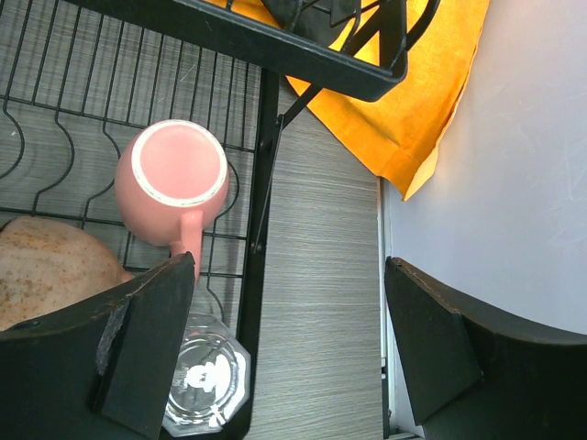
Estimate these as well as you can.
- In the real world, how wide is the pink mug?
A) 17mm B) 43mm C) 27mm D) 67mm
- D) 67mm
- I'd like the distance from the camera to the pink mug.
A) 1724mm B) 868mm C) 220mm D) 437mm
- C) 220mm
